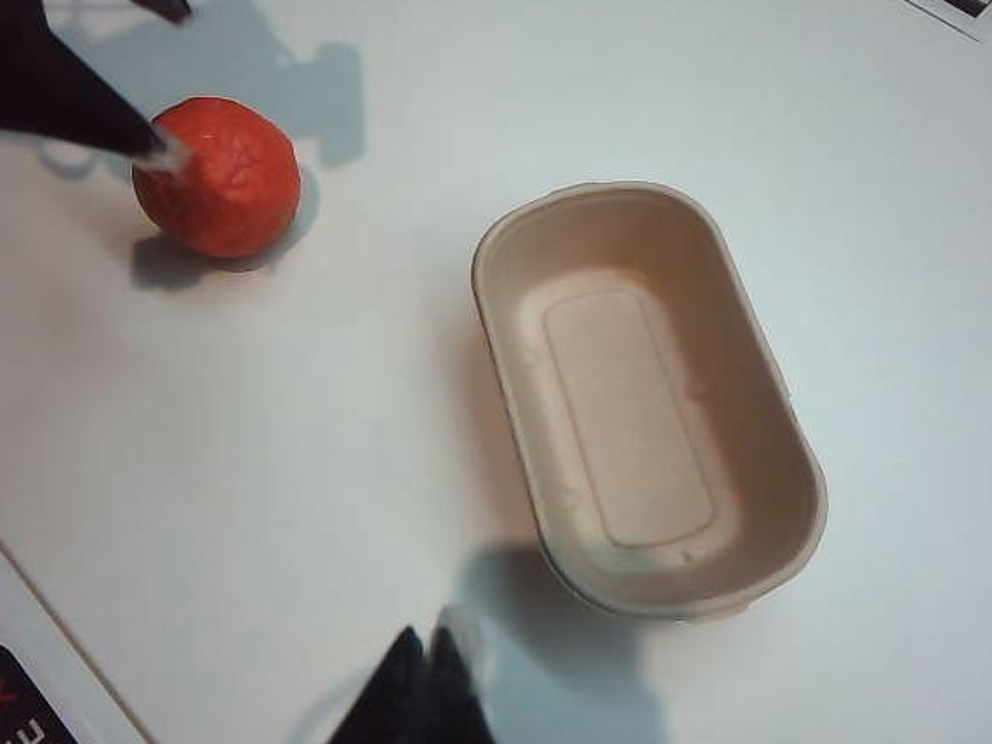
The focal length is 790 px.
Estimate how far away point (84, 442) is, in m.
0.371
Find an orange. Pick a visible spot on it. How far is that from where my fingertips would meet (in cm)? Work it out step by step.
Where the fingertips would meet: at (431, 642), depth ~ 9.6 cm
Orange: at (219, 176), depth ~ 35.2 cm
Forward = object depth - fingertip depth = 35.2 - 9.6 = 25.6 cm
Right of the fingertips ~ -11.8 cm
Down from the fingertips ~ -10.7 cm
Total distance = sqrt(forward**2 + right**2 + down**2) = sqrt(25.6**2 + (-11.8)**2 + (-10.7)**2) = 30.2 cm
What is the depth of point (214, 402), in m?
0.378
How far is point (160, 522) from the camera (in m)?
0.355
